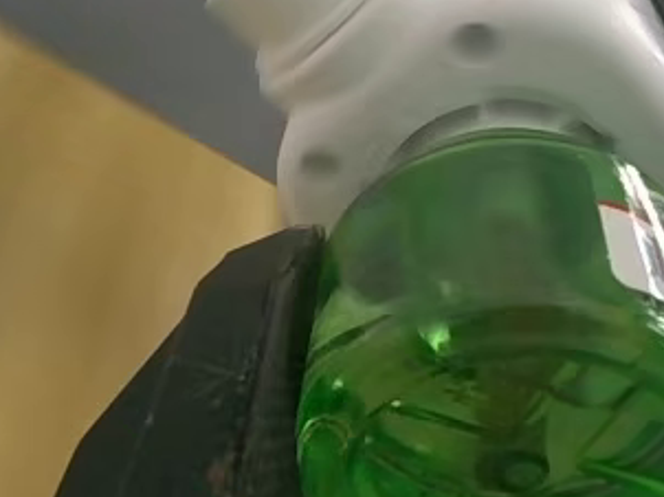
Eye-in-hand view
- What depth does the camera see point <583, 225> at? Answer in inches.
- 3.1 in
- Could you check which is nearer to the camera, point <594, 199> or point <258, 25>?
- Point <594, 199>
- Depth estimate for the green translucent liquid bottle at <528, 390>, please. Answer in inches.
- 3.0 in
- Is point <220, 326> less than 5 in away from where the picture was taken?
- Yes
- Quick sanity check: point <522, 418> more than 1 in out from the camera?
- Yes
- Point <460, 245> is how far from the camera? Answer in inches.
- 3.1 in
